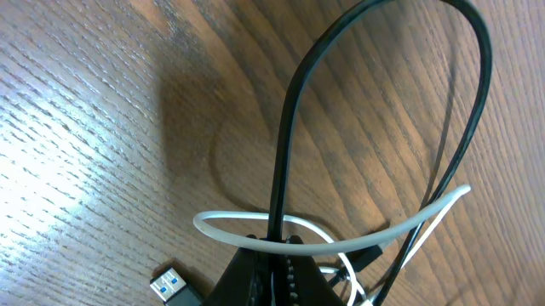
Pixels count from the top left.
does the USB plug at (174, 285) sit further than 30 cm away from the lens
Answer:
Nope
How far does the camera sit from the spot at (369, 276), in centimeters?
Answer:
About 19.4 cm
Depth to the spot at (454, 63), please. In centimeters, please.
Answer:
About 16.5 cm
Let me know the depth of the spot at (160, 263). In centimeters, please.
Answer:
About 13.2 cm
From where the camera sits, does the spot at (296, 145) lie nearer than the spot at (407, 210)?
Answer:
Yep
